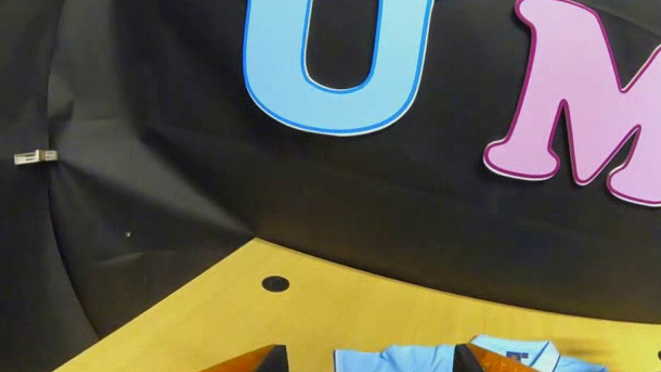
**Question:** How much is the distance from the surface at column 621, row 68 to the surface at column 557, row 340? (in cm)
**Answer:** Roughly 56.9 centimeters.

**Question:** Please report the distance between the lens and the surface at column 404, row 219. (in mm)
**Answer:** Roughly 593 millimeters.

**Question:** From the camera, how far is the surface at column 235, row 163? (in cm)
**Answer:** Roughly 67.4 centimeters.

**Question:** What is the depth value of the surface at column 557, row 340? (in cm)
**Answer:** Roughly 51.3 centimeters.

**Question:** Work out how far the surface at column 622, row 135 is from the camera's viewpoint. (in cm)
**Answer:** Roughly 37.6 centimeters.

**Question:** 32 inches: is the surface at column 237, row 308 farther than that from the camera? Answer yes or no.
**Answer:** No.

